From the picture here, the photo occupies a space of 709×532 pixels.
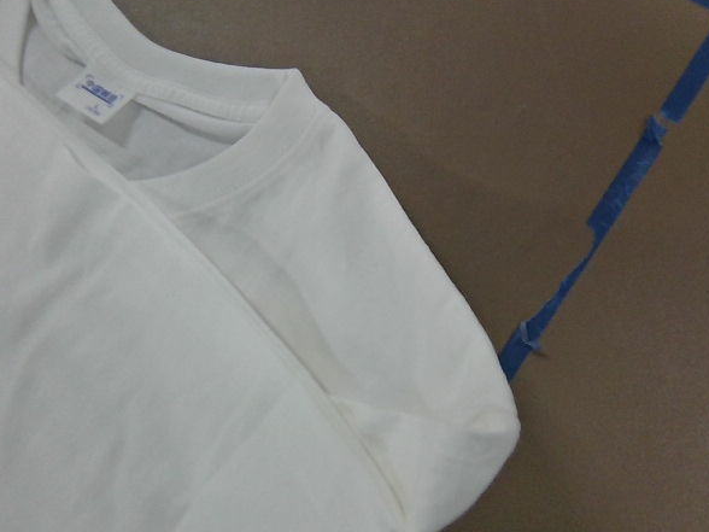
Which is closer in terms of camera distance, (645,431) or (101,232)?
(645,431)

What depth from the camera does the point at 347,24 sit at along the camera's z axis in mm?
271

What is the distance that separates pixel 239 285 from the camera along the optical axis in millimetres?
246

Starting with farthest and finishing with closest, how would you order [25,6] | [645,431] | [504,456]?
1. [25,6]
2. [645,431]
3. [504,456]

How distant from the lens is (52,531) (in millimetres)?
245

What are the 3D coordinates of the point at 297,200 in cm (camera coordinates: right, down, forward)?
(-2.5, -2.9, 24.7)

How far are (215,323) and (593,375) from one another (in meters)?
0.16

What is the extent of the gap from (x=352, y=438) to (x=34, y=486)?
6.15 inches

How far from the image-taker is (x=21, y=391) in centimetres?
25.8

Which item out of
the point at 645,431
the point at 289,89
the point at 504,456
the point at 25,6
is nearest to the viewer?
the point at 504,456

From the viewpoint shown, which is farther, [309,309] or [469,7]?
[469,7]

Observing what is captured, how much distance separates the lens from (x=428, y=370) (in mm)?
206

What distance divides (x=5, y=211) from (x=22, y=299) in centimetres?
4.6

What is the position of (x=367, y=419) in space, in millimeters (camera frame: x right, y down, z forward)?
(5, 55, 201)

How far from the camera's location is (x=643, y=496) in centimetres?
22.5

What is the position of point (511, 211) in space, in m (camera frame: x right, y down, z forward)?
(0.070, -0.024, 0.248)

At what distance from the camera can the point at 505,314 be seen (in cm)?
24.1

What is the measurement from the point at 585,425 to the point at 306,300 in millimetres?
128

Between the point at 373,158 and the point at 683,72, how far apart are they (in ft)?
0.47

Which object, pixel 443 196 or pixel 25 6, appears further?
pixel 25 6

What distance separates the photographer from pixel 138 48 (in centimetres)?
27.8

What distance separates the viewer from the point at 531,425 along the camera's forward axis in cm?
23.4

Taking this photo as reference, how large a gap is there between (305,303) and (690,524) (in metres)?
0.18
